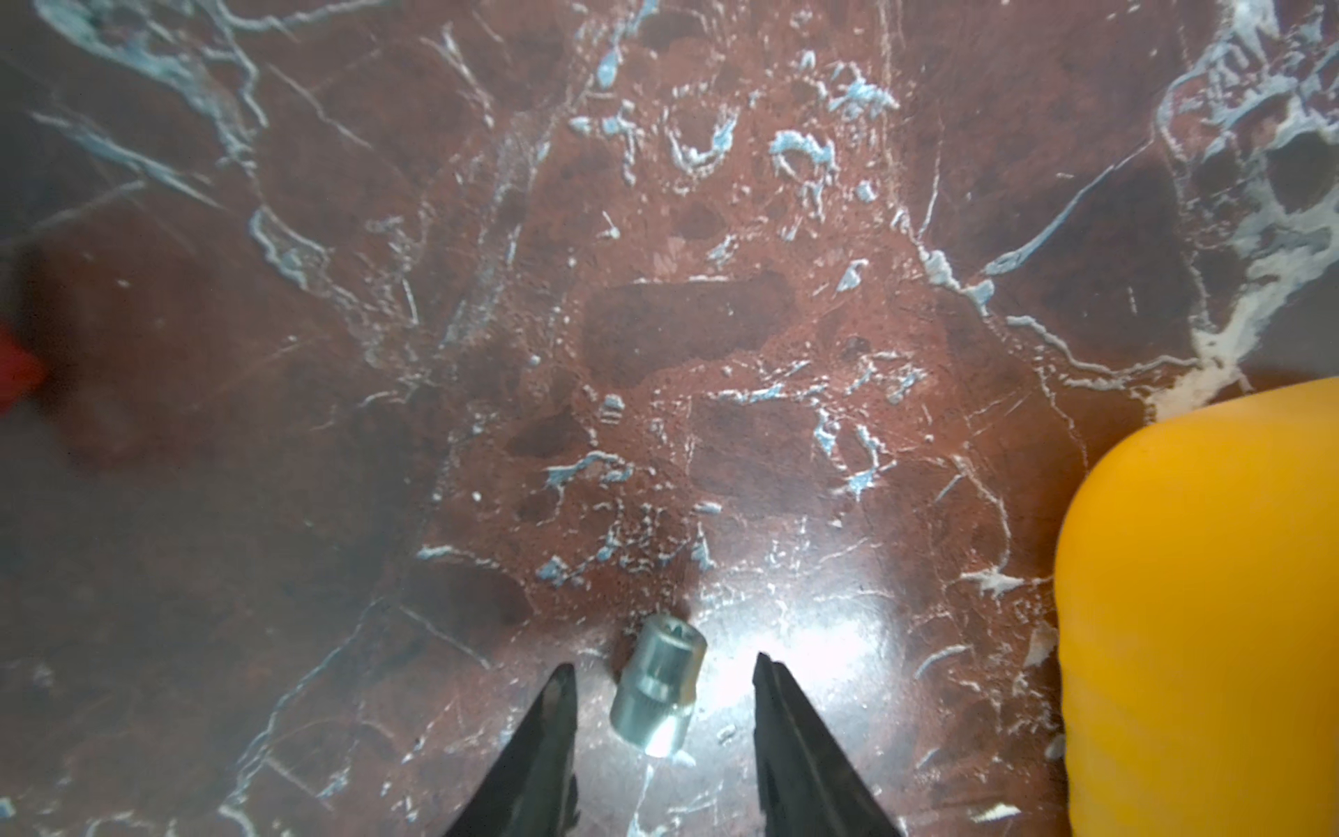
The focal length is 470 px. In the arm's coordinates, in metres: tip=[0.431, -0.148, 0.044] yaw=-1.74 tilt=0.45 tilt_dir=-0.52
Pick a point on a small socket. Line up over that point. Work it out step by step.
Small socket: pixel (659, 685)
Going straight down, the gripper lands at: (660, 652)
Offset right in the image ≈ -0.001 m
Offset up in the image ≈ -0.006 m
Image right, in the arm's axes = (cos(yaw), sin(yaw)) = (cos(-1.74), sin(-1.74)) = (-0.168, -0.986)
Image up, in the arm's axes = (-sin(yaw), cos(yaw)) = (0.986, -0.168)
Move = offset right · image right + offset up · image up = -0.001 · (-0.168, -0.986) + (-0.006) · (0.986, -0.168) = (-0.006, 0.002) m
New position = tip + move = (0.431, -0.148) + (-0.006, 0.002) = (0.425, -0.146) m
Length of the move = √((-0.006)² + 0.002²) = 0.006 m
Lined up before moving (within 0.02 m)? 0.006 < 0.02, so yes
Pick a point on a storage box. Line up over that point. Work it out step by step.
Storage box: pixel (1197, 581)
Going straight down, the gripper lands at: (660, 652)
Offset right in the image ≈ 0.101 m
Offset up in the image ≈ 0.020 m
Image right, in the arm's axes = (cos(yaw), sin(yaw)) = (cos(-1.74), sin(-1.74)) = (-0.168, -0.986)
Image up, in the arm's axes = (-sin(yaw), cos(yaw)) = (0.986, -0.168)
Move = offset right · image right + offset up · image up = 0.101 · (-0.168, -0.986) + 0.020 · (0.986, -0.168) = (0.003, -0.103) m
New position = tip + move = (0.431, -0.148) + (0.003, -0.103) = (0.434, -0.251) m
Length of the move = √(0.003² + (-0.103)²) = 0.103 m
Lined up before moving (within 0.02 m)? 0.103 ≥ 0.02, so no
